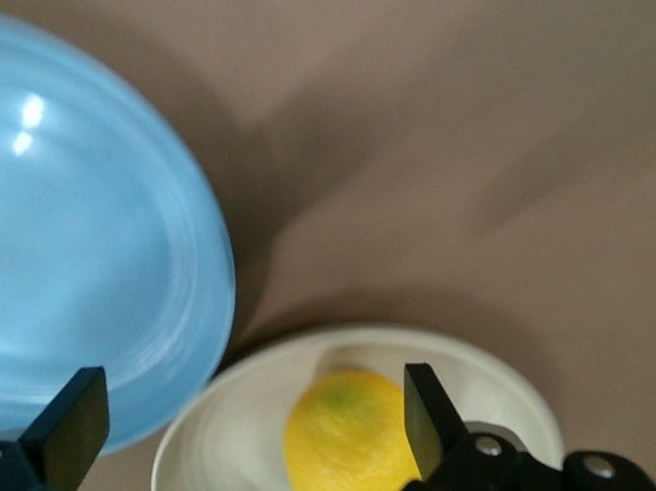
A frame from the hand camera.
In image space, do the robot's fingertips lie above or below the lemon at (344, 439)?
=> Above
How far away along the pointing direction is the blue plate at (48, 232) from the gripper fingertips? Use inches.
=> 1.7 inches
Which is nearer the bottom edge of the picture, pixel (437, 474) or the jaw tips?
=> Pixel (437, 474)
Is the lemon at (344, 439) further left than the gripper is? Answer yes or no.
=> No
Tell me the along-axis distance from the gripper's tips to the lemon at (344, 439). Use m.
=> 0.043 metres
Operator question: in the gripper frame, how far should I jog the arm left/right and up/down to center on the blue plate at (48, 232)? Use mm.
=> 86 millimetres left and 37 millimetres up
